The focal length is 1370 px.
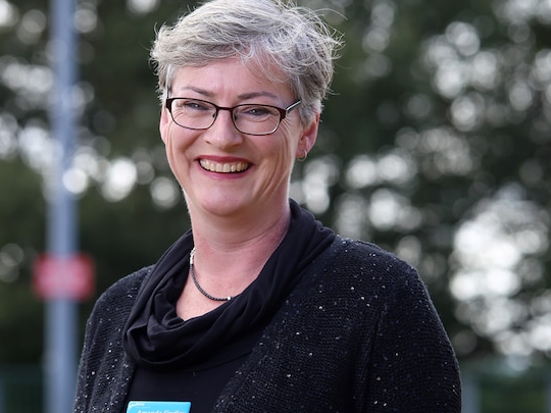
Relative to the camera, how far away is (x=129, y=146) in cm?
1969

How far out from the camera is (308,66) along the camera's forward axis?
2311 mm

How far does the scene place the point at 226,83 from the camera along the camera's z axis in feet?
7.49

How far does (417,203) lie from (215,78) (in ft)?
61.7

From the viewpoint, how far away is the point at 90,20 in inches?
855

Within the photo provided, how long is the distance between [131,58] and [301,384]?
19.0 metres

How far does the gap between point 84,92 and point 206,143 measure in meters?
19.9

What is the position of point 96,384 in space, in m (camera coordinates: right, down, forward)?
(-0.33, 0.33, 2.48)

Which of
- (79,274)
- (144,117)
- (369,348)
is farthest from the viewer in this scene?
(144,117)

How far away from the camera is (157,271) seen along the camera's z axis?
100 inches

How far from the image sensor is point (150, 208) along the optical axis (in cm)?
2017

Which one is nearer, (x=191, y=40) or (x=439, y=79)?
(x=191, y=40)

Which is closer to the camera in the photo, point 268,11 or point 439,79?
point 268,11

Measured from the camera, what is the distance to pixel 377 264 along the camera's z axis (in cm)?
226

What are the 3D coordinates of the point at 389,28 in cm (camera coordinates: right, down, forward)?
(172, -271, 2096)

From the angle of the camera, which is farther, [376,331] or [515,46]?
[515,46]

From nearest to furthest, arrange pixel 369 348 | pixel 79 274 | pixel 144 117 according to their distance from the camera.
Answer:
pixel 369 348, pixel 79 274, pixel 144 117

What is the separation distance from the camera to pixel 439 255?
20800 millimetres

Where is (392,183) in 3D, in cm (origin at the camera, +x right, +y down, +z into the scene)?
(177, -36, 2096)

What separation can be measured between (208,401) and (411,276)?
0.39 metres

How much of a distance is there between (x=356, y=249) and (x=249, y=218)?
0.63 feet

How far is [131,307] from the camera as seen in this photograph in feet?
8.38

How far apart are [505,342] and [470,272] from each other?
119 cm
